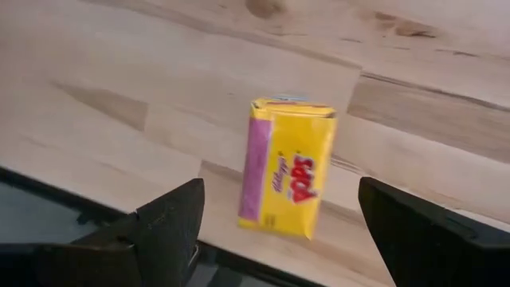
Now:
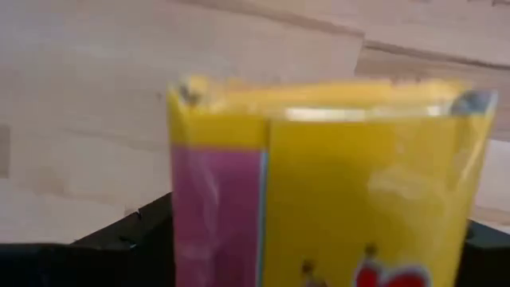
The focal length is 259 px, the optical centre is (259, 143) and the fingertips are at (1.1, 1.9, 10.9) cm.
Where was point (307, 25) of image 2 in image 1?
[325, 59]
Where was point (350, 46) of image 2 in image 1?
[351, 74]
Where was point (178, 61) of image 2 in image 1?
[245, 75]
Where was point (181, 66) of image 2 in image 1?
[246, 78]
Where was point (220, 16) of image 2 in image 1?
[275, 51]
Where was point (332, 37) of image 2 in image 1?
[341, 67]
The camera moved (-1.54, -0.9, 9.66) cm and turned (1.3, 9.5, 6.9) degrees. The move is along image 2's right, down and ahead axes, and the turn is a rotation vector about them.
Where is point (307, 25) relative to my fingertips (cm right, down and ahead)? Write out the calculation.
In image 1: (325, 59)
Lens distortion: small
With the camera's turn undone = (325, 59) rotated by (-1.3, -9.5, -6.9) degrees = (271, 63)
Shift in y = 63 − 25 = 38 px
Pixels from centre = 63 − 143 = -80 px
Depth = (focal length × move down − pixels from centre × move ahead) / shift = (259 × (-0.9) − (-80) × 9.66) / 38 = (-233.1 − (-772.8)) / 38 = 539.7 / 38 = 14.2 cm
Right of the camera = (x − centre x) × depth / focal length = (307 − 259) × 14.2 / 259 = 2.6 cm
Down from the camera = (y − centre y) × depth / focal length = (25 − 143) × 14.2 / 259 = -6.5 cm
From the fingertips = (right, down, depth) − fingertips = (2.6, -6.5, 14.2) − (1.1, 1.9, 10.9) = (1.5, -8.4, 3.3) cm
Between the fingers? no
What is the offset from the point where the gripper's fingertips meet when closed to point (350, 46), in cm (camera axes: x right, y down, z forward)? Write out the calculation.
In image 1: (351, 74)
Lens distortion: small
With the camera's turn undone = (351, 74) rotated by (-1.3, -9.5, -6.9) degrees = (297, 75)
Shift in x = 297 − 350 = -53 px
Pixels from centre = 297 − 259 = 38 px
Depth = (focal length × move right − pixels from centre × move ahead) / shift = (259 × (-1.54) − 38 × 9.66) / (-53) = (-398.86 − 367.08) / (-53) = -765.94 / (-53) = 14.5 cm
Right of the camera = (x − centre x) × depth / focal length = (350 − 259) × 14.5 / 259 = 5.1 cm
Down from the camera = (y − centre y) × depth / focal length = (46 − 143) × 14.5 / 259 = -5.4 cm
From the fingertips = (right, down, depth) − fingertips = (5.1, -5.4, 14.5) − (1.1, 1.9, 10.9) = (4.0, -7.3, 3.6) cm
Between the fingers? no
